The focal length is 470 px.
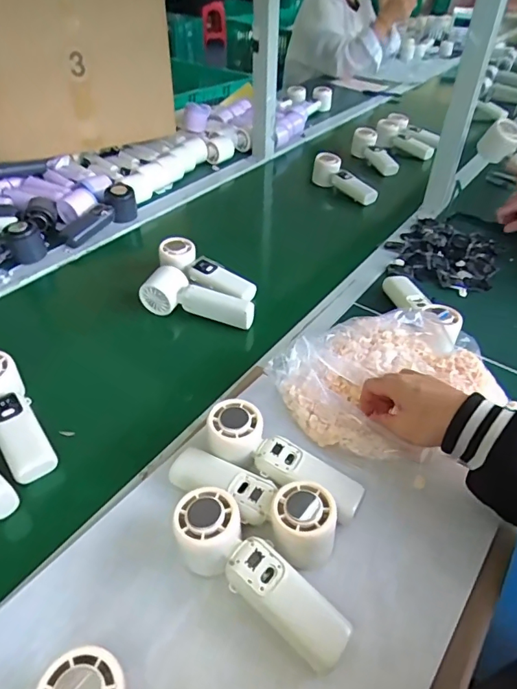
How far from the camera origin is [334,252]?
1.564 meters

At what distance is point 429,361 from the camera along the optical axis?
0.585 m

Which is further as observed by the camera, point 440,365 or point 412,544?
point 440,365

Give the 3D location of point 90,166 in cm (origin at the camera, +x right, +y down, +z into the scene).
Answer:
(-35.3, -37.4, 99.7)

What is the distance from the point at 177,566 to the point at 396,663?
0.191 meters

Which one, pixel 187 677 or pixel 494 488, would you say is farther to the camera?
pixel 494 488

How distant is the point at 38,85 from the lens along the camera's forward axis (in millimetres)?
912

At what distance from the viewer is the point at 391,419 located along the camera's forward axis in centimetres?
49.8

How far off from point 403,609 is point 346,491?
0.348 ft

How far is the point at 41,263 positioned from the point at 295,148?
31.11 inches

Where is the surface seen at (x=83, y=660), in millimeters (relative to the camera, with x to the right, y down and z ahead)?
(-117, 210, 316)

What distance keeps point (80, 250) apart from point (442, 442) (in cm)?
65.2

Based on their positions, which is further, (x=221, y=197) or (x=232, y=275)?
(x=221, y=197)

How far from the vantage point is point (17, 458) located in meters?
0.485

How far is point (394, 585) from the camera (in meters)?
0.412

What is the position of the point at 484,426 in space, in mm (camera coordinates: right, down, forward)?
(204, 74, 427)

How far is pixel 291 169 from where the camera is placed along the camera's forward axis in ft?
4.462

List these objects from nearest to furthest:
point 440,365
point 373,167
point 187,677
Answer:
point 187,677
point 440,365
point 373,167

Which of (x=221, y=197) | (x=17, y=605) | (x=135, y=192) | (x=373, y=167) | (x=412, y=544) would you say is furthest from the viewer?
(x=221, y=197)

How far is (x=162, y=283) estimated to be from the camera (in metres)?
0.681

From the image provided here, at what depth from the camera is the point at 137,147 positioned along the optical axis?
1.089 metres

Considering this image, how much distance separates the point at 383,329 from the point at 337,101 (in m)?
1.405

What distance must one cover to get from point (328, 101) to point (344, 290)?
982 mm
